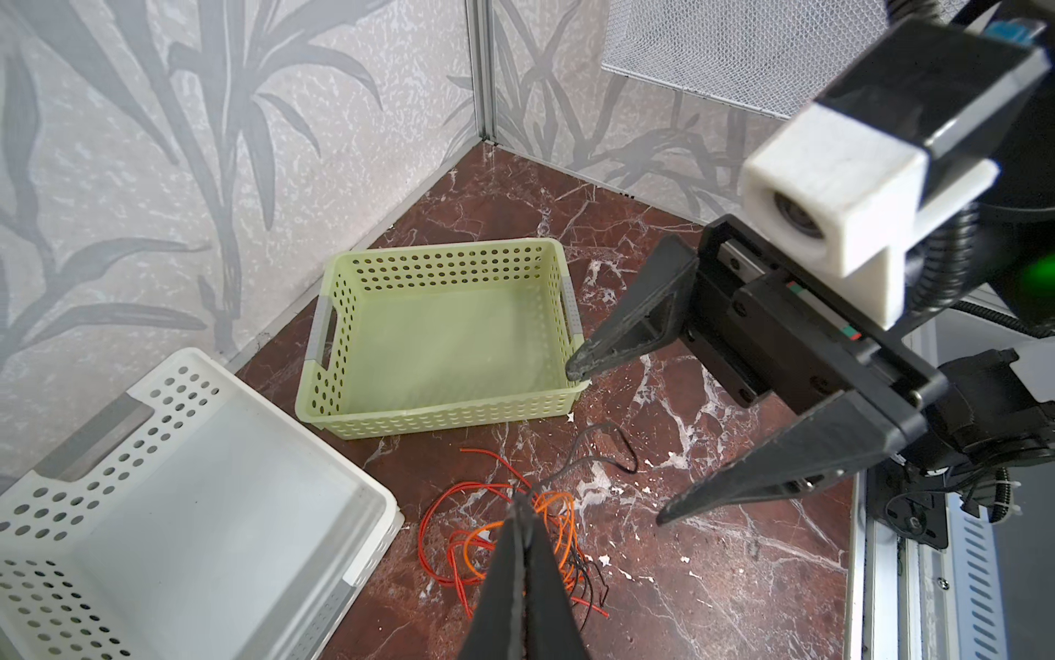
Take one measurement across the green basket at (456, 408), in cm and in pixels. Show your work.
True span ≈ 29.8 cm
Edge pixels: (306, 350), (579, 319)
Apparent span = √((579 − 306)² + (350 − 319)²) = 275 px
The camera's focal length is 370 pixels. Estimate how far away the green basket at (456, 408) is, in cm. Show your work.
Depth = focal length × true span ÷ apparent span = 370 × 29.8 ÷ 275 = 40.1 cm
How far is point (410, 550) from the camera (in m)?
0.37
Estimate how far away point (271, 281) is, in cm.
51.0
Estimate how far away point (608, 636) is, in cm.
34.1
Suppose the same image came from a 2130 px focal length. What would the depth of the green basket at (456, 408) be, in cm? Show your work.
Depth = focal length × true span ÷ apparent span = 2130 × 29.8 ÷ 275 = 230.8 cm
